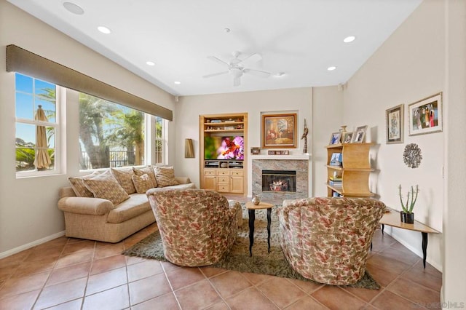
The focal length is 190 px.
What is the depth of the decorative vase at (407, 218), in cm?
215.6
